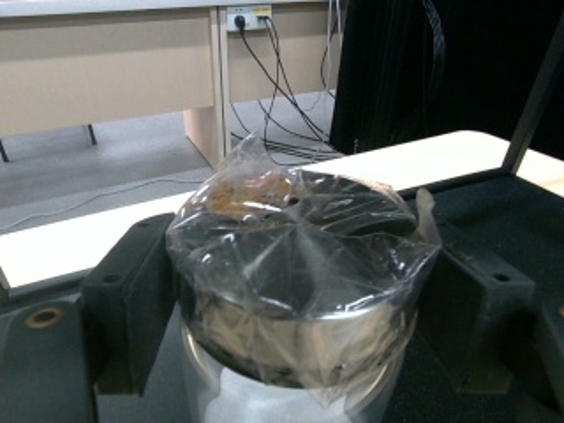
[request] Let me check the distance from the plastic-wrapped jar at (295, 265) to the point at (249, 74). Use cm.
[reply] 152.7
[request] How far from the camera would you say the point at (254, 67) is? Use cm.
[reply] 148.9
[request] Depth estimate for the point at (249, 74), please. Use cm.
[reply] 149.3
